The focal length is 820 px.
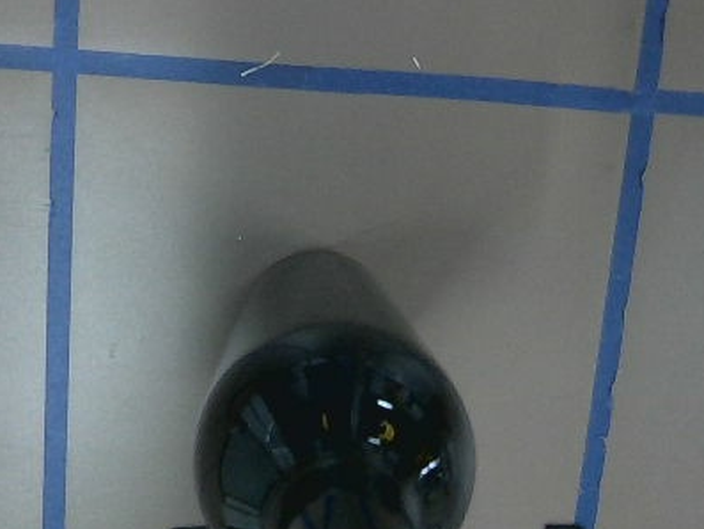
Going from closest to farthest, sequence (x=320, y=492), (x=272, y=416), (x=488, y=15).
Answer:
(x=320, y=492)
(x=272, y=416)
(x=488, y=15)

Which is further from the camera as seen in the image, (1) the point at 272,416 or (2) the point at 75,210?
(2) the point at 75,210

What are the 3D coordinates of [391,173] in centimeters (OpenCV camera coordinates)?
(1.6, -3.9, 34.8)

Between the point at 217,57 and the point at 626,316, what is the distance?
20.8 cm

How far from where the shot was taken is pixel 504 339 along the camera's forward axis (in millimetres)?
363

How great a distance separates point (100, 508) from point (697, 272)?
0.932ft

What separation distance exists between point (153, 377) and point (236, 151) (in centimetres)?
10.5

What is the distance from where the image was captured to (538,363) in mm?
366

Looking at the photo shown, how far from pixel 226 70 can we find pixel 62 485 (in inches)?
7.74

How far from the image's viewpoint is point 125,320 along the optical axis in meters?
0.351

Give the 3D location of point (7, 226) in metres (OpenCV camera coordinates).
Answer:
(-0.146, -0.016, 0.341)

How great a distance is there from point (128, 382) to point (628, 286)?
222mm

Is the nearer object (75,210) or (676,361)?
(75,210)

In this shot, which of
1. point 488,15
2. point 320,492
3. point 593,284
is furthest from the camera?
point 593,284

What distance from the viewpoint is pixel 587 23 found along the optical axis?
1.125 ft

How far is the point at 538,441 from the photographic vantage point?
372 millimetres

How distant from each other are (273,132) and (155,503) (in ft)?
0.570

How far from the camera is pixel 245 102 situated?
13.34 inches

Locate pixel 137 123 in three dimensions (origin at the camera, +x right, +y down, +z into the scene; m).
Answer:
(-0.089, -0.059, 0.337)

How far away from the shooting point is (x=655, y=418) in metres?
0.374

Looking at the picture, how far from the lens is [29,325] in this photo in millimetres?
348

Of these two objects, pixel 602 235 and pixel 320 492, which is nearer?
pixel 320 492

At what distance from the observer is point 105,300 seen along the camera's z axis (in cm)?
34.9
